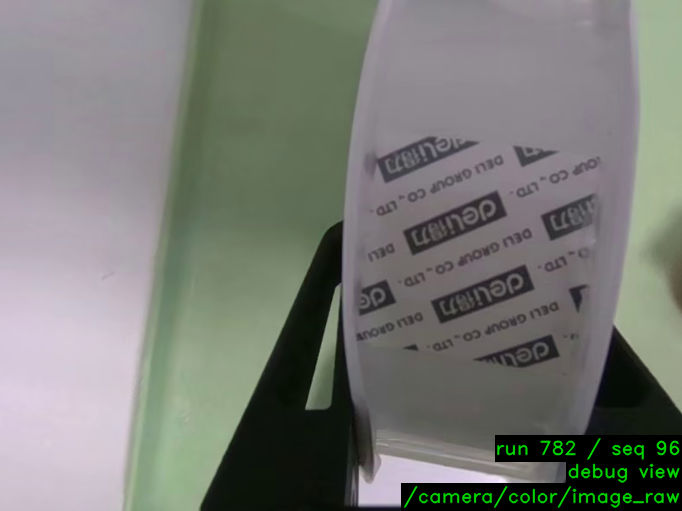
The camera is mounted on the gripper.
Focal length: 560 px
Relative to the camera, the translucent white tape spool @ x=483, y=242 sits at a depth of 109 mm.
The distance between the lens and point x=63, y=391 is 211 mm.
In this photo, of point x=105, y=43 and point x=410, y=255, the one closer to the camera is point x=410, y=255.
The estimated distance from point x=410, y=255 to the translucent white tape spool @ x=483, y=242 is 15 mm.
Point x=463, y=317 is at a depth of 112 mm.
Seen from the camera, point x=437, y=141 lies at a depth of 111 mm.
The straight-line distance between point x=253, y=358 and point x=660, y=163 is 153 mm.
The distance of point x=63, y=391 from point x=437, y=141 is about 172 mm.
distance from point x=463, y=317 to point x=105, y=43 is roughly 151 mm
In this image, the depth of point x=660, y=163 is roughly 176 mm.
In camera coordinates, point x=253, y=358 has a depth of 199 mm.
